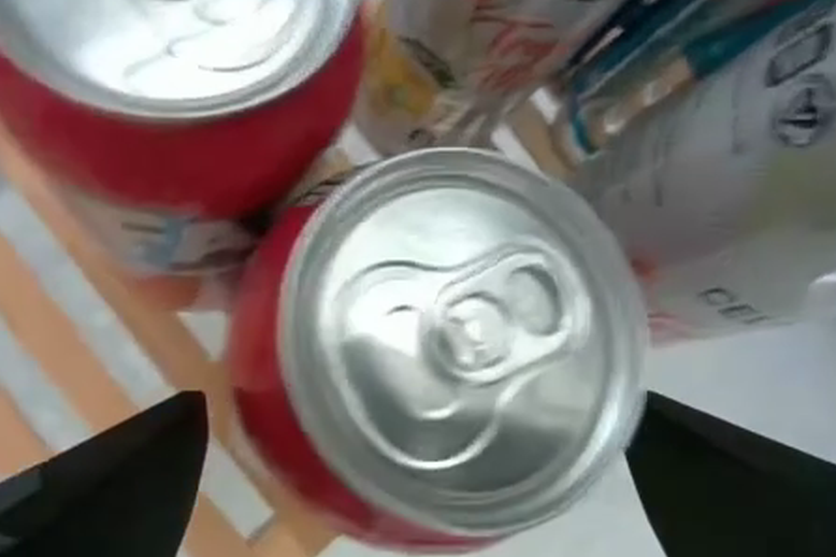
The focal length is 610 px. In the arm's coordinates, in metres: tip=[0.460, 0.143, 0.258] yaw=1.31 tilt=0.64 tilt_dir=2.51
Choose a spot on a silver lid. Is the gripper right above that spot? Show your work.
Silver lid: at (462, 339)
Going straight down, the gripper lands at: (409, 416)
Offset right in the image ≈ -0.005 m, after correcting for the viewing angle (in raw pixels, the point is right of the landing spot)
Offset up in the image ≈ 0.008 m
Image right, in the arm's axes = (cos(yaw), sin(yaw)) = (cos(1.31), sin(1.31)) = (0.258, 0.966)
Image up, in the arm's axes = (-sin(yaw), cos(yaw)) = (-0.966, 0.258)
Move = offset right × image right + offset up × image up = -0.005 × (0.258, 0.966) + 0.008 × (-0.966, 0.258) = (-0.009, -0.003) m
New position = tip + move = (0.460, 0.143) + (-0.009, -0.003) = (0.451, 0.140) m
Length of the move = √((-0.009)² + (-0.003)²) = 0.009 m
Lined up (within 0.02 m)? 0.009 < 0.02, so yes
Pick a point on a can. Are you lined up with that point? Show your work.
Can: at (765, 189)
Going straight down, the gripper lands at: (409, 416)
Offset right in the image ≈ 0.055 m
Offset up in the image ≈ 0.038 m
Image right, in the arm's axes = (cos(yaw), sin(yaw)) = (cos(1.31), sin(1.31)) = (0.258, 0.966)
Image up, in the arm's axes = (-sin(yaw), cos(yaw)) = (-0.966, 0.258)
Move = offset right × image right + offset up × image up = 0.055 × (0.258, 0.966) + 0.038 × (-0.966, 0.258) = (-0.023, 0.063) m
New position = tip + move = (0.460, 0.143) + (-0.023, 0.063) = (0.437, 0.206) m
Length of the move = √((-0.023)² + 0.063²) = 0.067 m
Lined up (within 0.02 m)? 0.067 ≥ 0.02, so no
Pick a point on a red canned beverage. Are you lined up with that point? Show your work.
Red canned beverage: at (167, 73)
Going straight down, the gripper lands at: (409, 416)
Offset right in the image ≈ -0.044 m
Offset up in the image ≈ 0.045 m
Image right, in the arm's axes = (cos(yaw), sin(yaw)) = (cos(1.31), sin(1.31)) = (0.258, 0.966)
Image up, in the arm's axes = (-sin(yaw), cos(yaw)) = (-0.966, 0.258)
Move = offset right × image right + offset up × image up = -0.044 × (0.258, 0.966) + 0.045 × (-0.966, 0.258) = (-0.055, -0.031) m
New position = tip + move = (0.460, 0.143) + (-0.055, -0.031) = (0.405, 0.112) m
Length of the move = √((-0.055)² + (-0.031)²) = 0.063 m
Lined up (within 0.02 m)? 0.063 ≥ 0.02, so no
